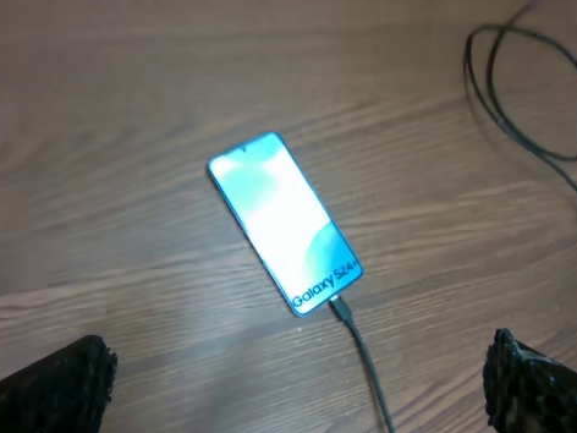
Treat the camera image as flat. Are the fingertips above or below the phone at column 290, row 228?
below
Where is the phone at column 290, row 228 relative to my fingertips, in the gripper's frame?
11 millimetres left; 93 millimetres down; 243 millimetres forward
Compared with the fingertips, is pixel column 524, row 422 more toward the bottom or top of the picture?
bottom
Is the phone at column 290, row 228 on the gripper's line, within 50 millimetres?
no
